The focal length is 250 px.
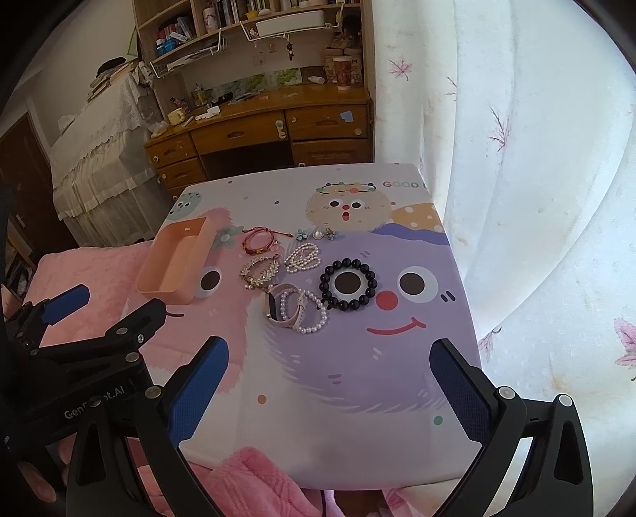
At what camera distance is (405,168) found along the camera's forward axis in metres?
0.56

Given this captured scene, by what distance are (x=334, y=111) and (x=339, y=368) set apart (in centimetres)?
94.1

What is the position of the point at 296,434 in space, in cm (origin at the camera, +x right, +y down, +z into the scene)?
(-4.1, 20.4, 26.1)

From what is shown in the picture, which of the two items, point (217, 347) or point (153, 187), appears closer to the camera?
point (217, 347)

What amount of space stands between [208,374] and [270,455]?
0.25m

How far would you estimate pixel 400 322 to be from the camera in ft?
1.11

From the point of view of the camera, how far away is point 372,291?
357mm

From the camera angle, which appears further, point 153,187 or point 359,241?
point 153,187

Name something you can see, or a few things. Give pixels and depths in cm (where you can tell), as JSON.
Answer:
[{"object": "empty peach tray", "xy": [174, 260], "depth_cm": 45.5}, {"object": "black bead bracelet", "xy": [348, 284]}, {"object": "small pearl bracelet", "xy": [302, 257]}, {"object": "pearl strand", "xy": [294, 308]}, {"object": "red cord bracelet", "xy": [258, 240]}]

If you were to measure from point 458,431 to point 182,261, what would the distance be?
0.57 m

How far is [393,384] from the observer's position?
0.944 ft

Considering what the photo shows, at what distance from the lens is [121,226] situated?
1285 mm

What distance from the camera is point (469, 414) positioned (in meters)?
0.07

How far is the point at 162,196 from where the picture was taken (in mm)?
1257

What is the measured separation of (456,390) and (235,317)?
350 millimetres

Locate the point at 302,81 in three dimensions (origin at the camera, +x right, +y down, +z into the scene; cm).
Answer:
(-15.6, -114.7, 111.7)

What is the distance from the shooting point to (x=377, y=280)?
0.38 m

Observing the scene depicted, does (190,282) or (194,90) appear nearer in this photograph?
(190,282)
